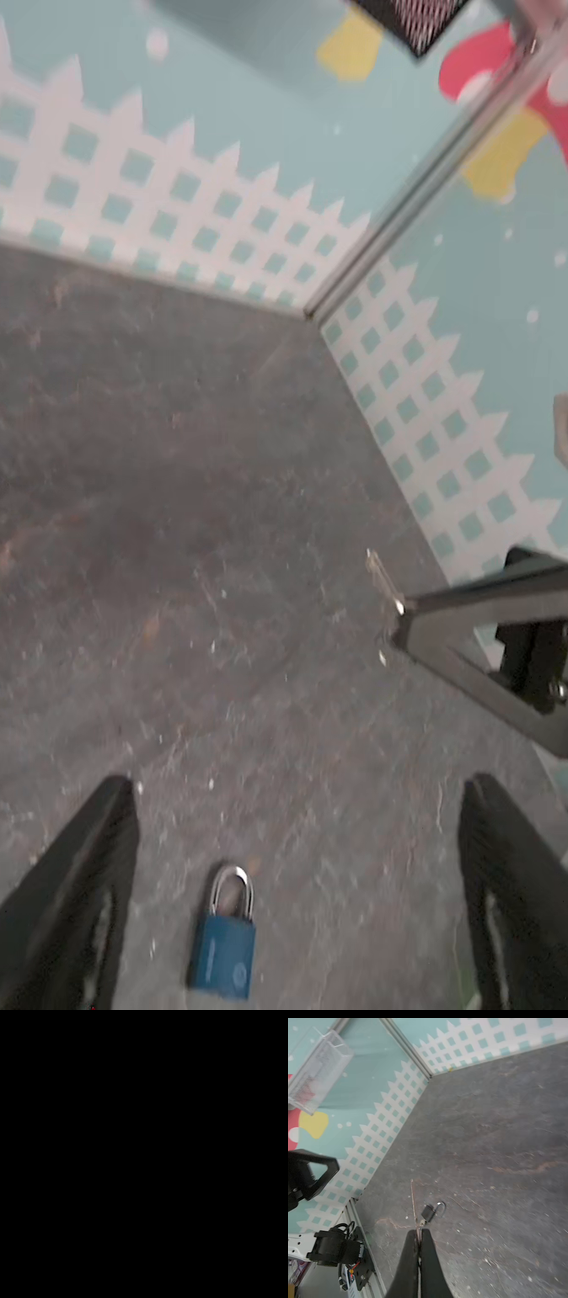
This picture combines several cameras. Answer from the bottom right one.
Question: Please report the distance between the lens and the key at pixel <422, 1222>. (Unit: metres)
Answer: 0.411 m, roughly.

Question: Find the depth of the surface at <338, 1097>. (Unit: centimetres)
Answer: About 64.1 cm.

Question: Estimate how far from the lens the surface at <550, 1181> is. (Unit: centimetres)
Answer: Looks like 28.1 cm.

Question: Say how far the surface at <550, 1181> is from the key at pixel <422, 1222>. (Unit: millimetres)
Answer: 284 mm

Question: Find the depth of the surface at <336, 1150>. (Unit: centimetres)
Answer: Close to 68.3 cm.

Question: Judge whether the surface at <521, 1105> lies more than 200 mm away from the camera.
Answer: Yes.

